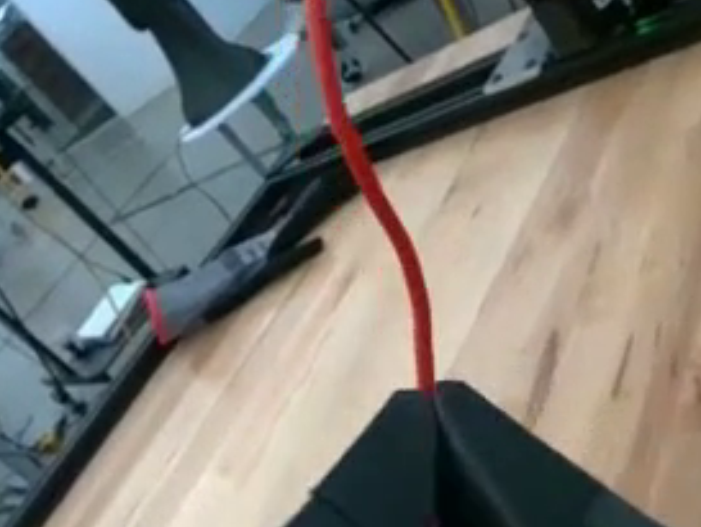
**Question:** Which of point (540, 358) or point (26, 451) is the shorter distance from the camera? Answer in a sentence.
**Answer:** Measured from the camera, the closer of point (540, 358) and point (26, 451) is point (540, 358).

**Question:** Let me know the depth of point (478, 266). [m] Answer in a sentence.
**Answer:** From where the picture was taken, point (478, 266) is about 0.495 m away.

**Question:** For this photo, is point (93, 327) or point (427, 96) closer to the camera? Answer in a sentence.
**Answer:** Of the two, point (93, 327) and point (427, 96), the one nearest the camera is point (427, 96).

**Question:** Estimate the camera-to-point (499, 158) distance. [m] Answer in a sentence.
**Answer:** The distance from the camera to point (499, 158) is 0.583 m.

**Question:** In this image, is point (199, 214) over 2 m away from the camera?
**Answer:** Yes.

